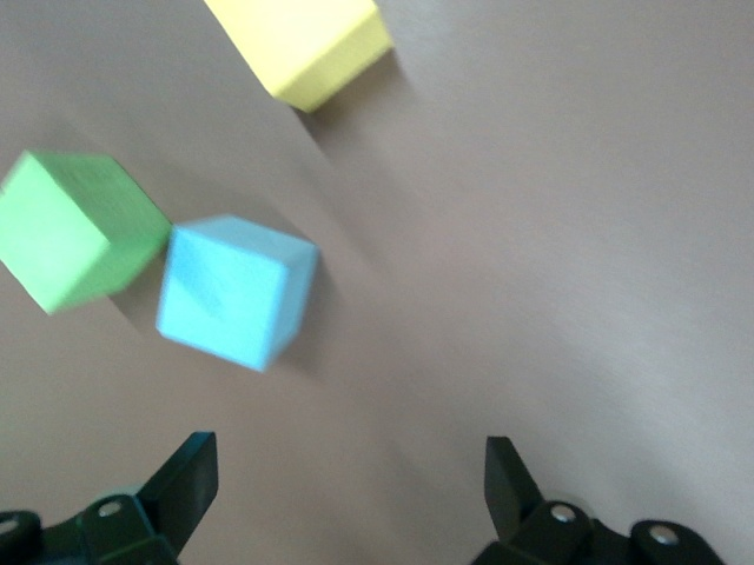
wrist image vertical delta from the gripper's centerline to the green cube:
Up by 0.085 metres
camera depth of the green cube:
0.232 metres
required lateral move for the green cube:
Left
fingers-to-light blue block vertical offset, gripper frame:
Up by 0.055 metres
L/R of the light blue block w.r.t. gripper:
Left
